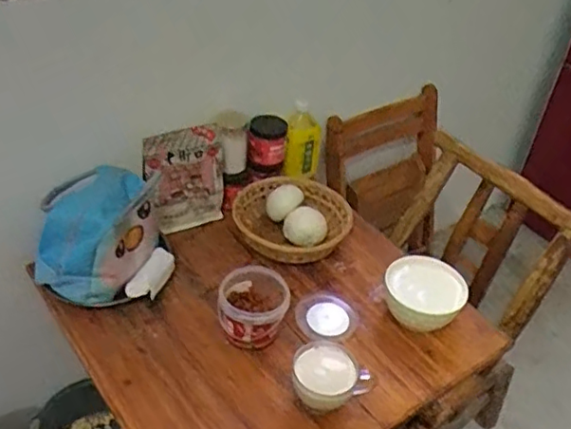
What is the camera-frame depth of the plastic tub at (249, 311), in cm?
106.3
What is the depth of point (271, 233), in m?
1.261
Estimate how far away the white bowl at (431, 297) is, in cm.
112.2
